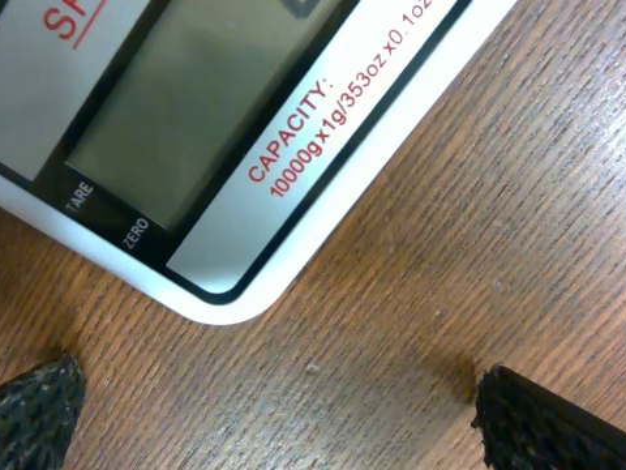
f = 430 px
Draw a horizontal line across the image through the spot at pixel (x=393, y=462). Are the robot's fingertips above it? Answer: yes
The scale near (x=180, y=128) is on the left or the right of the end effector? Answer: left
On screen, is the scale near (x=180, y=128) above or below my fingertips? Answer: above
